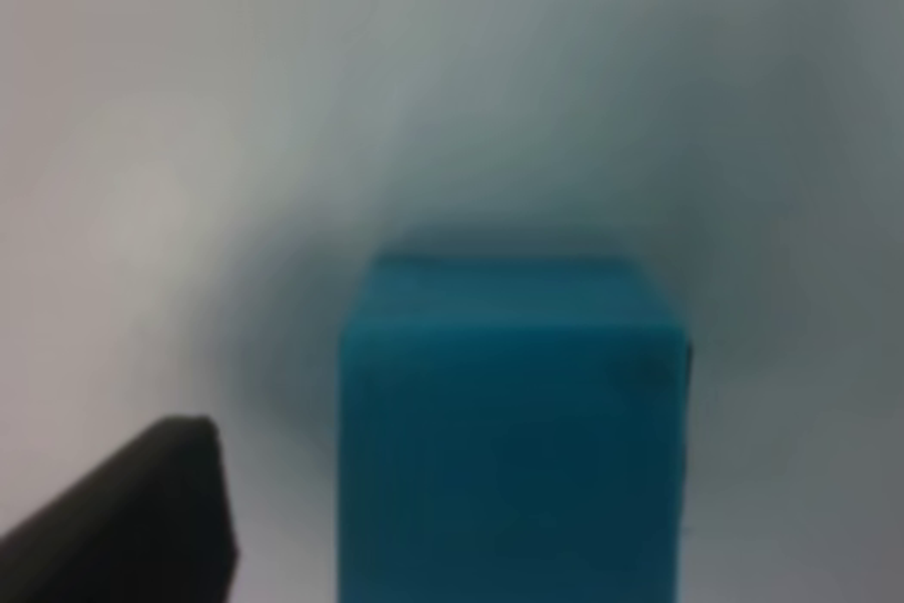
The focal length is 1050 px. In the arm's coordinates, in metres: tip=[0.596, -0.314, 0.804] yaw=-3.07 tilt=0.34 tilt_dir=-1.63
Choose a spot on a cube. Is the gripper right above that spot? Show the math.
Cube: pixel (508, 440)
Where the gripper would land: (576, 452)
Error right in the picture ≈ -0.008 m
Error up in the picture ≈ 0.004 m
Picture right, in the arm's axes = (cos(yaw), sin(yaw)) = (cos(-3.07), sin(-3.07)) = (-0.997, -0.072)
Picture up, in the arm's axes = (-sin(yaw), cos(yaw)) = (0.072, -0.997)
Move = error right × picture right + error up × picture up = -0.008 × (-0.997, -0.072) + 0.004 × (0.072, -0.997) = (0.008, -0.003) m
New position = tip + move = (0.596, -0.314) + (0.008, -0.003) = (0.604, -0.317) m
Distance to move = √(0.008² + (-0.003)²) = 0.009 m
Lined up (within 0.02 m)? 0.009 < 0.02, so yes
